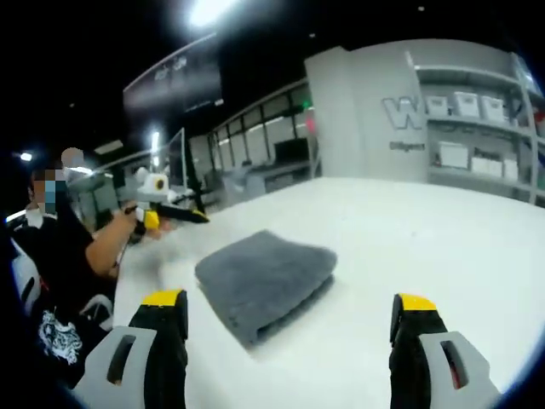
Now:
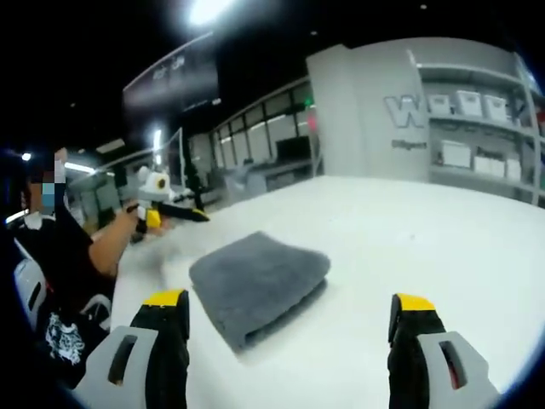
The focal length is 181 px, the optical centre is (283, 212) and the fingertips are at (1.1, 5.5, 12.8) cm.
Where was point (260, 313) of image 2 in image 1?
[274, 307]
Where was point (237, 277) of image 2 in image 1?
[246, 274]
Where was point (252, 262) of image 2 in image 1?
[259, 259]
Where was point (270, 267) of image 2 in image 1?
[279, 264]
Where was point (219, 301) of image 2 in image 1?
[229, 298]
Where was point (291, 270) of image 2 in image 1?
[301, 266]
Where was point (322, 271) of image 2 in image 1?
[329, 267]
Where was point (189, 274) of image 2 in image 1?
[195, 273]
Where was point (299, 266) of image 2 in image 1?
[308, 262]
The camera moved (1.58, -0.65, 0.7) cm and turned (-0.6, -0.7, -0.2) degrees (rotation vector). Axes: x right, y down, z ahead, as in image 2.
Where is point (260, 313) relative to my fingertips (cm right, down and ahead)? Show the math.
Same point in image 1: (274, 307)
Lens distortion: too large to triangulate
Estimated depth ≈ 18.1 cm
Right of the camera ≈ -2.6 cm
Down from the camera ≈ 11.6 cm
Offset = (right, down, depth) - fingertips = (-2.6, 11.6, 18.1) - (1.1, 5.5, 12.8) = (-3.7, 6.1, 5.3) cm
Between the fingers? no
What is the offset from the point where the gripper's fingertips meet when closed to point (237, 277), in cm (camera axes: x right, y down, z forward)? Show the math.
Same point in image 1: (246, 274)
Lens distortion: too large to triangulate
Estimated depth ≈ 24.3 cm
Right of the camera ≈ -6.7 cm
Down from the camera ≈ 9.4 cm
Offset = (right, down, depth) - fingertips = (-6.7, 9.4, 24.3) - (1.1, 5.5, 12.8) = (-7.8, 3.9, 11.5) cm
Between the fingers? no
